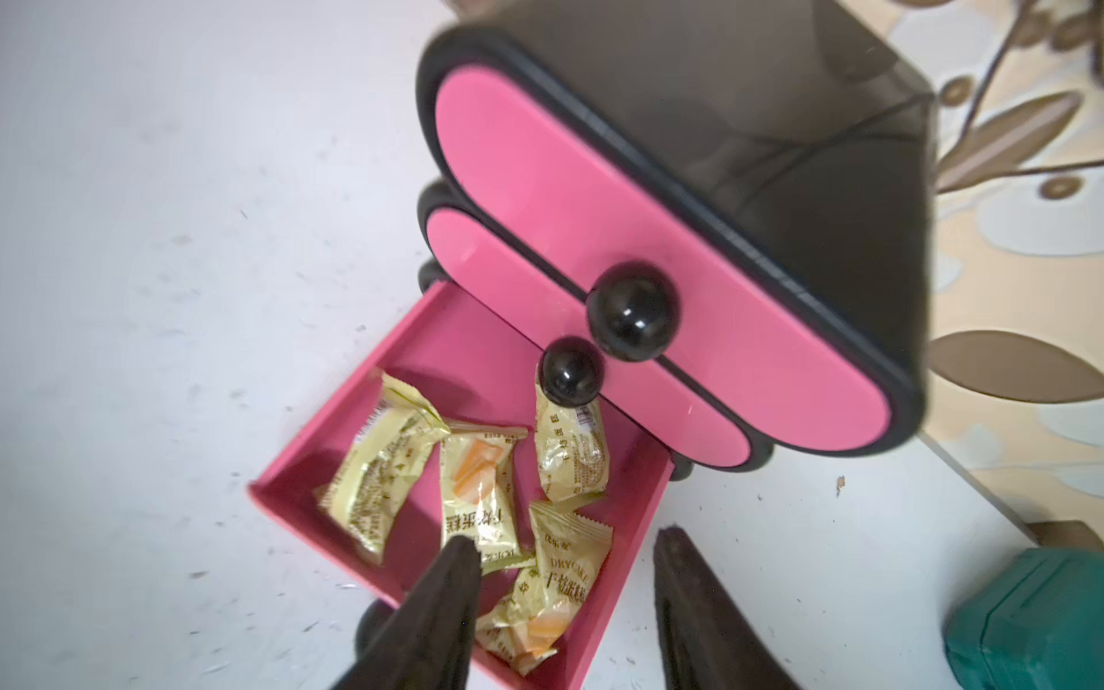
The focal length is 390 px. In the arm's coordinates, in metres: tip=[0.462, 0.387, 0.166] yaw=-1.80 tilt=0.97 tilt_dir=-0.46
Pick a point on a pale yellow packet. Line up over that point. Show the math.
Pale yellow packet: pixel (381, 468)
Where the gripper would land: (478, 550)
Error right in the image ≈ -0.056 m
Error up in the image ≈ 0.034 m
Image right, in the arm's axes = (cos(yaw), sin(yaw)) = (cos(-1.80), sin(-1.80)) = (-0.227, -0.974)
Image up, in the arm's axes = (-sin(yaw), cos(yaw)) = (0.974, -0.227)
Move = error right * image right + error up * image up = -0.056 * (-0.227, -0.974) + 0.034 * (0.974, -0.227) = (0.046, 0.047) m
Goal = tip + move = (0.462, 0.387) + (0.046, 0.047) = (0.508, 0.434) m
Distance to move = sqrt(0.046^2 + 0.047^2) = 0.066 m
Lined up before moving (within 0.02 m)? 0.066 >= 0.02, so no
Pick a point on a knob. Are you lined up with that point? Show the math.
Knob: pixel (634, 300)
Where the gripper would land: (478, 550)
Error right in the image ≈ 0.017 m
Error up in the image ≈ 0.065 m
Image right, in the arm's axes = (cos(yaw), sin(yaw)) = (cos(-1.80), sin(-1.80)) = (-0.227, -0.974)
Image up, in the arm's axes = (-sin(yaw), cos(yaw)) = (0.974, -0.227)
Move = error right * image right + error up * image up = 0.017 * (-0.227, -0.974) + 0.065 * (0.974, -0.227) = (0.059, -0.031) m
Goal = tip + move = (0.462, 0.387) + (0.059, -0.031) = (0.521, 0.356) m
Distance to move = sqrt(0.059^2 + (-0.031)^2) = 0.067 m
Lined up (within 0.02 m)? 0.067 >= 0.02, so no
